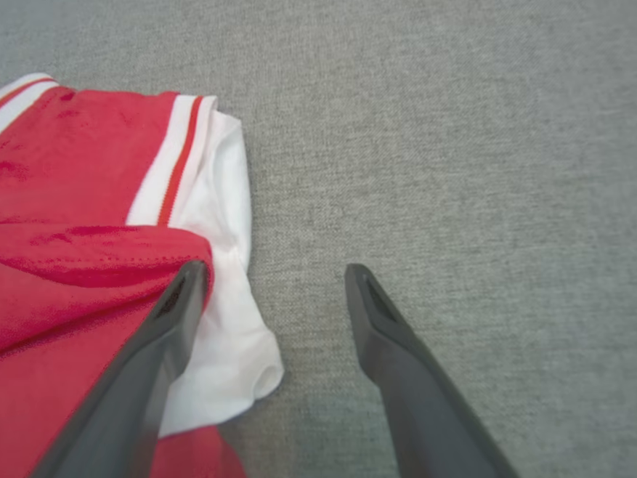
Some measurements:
### Who is nearer to the camera, the spot at (425,455) or the spot at (325,98)?
Looks like the spot at (425,455).

### Tell me how far into the scene the spot at (278,14) sits, measured from the camera.
Looks like 15.7 cm.

### How far away from the viewer does the spot at (439,258) sit?
Looks like 11.7 cm.

### By what amount is the spot at (462,164) deeper than the spot at (184,345)?
4.5 cm more distance.

